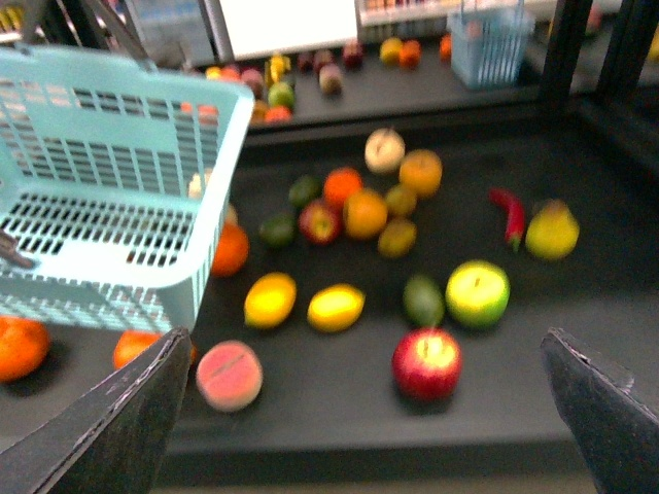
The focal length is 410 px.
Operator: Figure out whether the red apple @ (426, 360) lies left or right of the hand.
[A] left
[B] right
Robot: [B] right
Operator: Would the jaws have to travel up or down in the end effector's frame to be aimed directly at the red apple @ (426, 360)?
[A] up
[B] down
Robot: [B] down
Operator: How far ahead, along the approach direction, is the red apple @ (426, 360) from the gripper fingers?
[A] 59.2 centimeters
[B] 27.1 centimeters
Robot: [B] 27.1 centimeters
